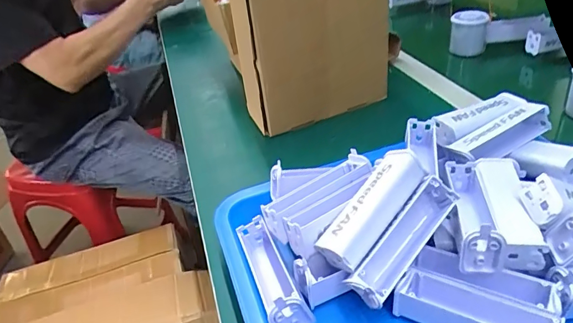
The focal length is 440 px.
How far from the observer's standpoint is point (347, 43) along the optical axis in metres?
0.57

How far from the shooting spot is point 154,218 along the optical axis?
5.100 feet

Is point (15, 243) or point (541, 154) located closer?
point (541, 154)

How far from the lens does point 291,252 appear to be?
0.36 meters

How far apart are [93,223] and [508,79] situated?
1.04 metres

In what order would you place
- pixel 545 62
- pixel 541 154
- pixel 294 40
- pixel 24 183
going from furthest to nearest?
1. pixel 24 183
2. pixel 545 62
3. pixel 294 40
4. pixel 541 154

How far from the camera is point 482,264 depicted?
0.31 m

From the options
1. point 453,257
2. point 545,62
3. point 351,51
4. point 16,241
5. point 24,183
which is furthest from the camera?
point 16,241

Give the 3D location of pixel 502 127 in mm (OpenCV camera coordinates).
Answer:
(207, -33, 423)

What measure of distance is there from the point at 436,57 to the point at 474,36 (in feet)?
1.29

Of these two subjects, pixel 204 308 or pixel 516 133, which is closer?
pixel 516 133

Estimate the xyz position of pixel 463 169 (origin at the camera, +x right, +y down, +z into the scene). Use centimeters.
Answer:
(15.4, 0.7, 38.5)

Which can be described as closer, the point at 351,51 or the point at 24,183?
the point at 351,51

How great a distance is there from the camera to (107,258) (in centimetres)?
97.7

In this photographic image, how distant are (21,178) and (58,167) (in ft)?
0.53

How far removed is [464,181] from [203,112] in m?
0.41

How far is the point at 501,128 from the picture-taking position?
0.42 metres

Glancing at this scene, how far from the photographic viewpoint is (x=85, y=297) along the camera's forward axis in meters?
0.89

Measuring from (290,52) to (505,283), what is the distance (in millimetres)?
339

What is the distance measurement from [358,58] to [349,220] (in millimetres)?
324

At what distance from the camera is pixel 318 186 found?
37.6 centimetres

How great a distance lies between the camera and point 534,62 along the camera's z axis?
0.73 meters

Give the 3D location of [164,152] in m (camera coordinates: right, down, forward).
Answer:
(-0.286, -0.020, 1.037)
